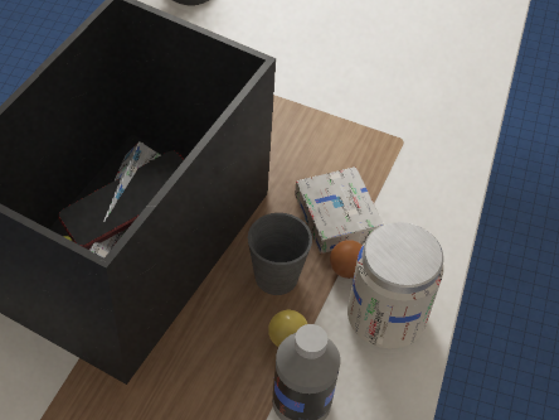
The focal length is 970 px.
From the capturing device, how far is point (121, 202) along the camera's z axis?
3.391 ft

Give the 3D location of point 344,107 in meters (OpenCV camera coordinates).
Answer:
(0.082, -0.130, 1.262)

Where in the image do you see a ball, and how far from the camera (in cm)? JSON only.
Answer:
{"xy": [345, 257], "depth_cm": 107.0}

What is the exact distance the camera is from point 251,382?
1013mm

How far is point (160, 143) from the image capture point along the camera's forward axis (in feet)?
3.919

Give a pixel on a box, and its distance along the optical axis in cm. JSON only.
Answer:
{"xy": [336, 208], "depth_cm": 112.5}

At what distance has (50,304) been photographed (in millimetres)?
954

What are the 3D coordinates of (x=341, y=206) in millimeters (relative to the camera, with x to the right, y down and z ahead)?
(72, -4, 1128)

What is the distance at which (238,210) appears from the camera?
3.589 ft

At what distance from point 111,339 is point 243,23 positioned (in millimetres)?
575

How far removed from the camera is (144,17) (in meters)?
1.041

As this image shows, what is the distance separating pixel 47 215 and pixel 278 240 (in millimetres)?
269

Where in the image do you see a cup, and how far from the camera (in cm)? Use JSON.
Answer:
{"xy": [278, 246], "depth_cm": 109.1}

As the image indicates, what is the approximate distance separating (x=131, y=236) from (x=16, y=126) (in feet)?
0.682

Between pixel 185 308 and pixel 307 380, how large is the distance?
0.209 metres

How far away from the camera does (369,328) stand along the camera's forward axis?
1024 millimetres

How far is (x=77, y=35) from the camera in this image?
1.003 m
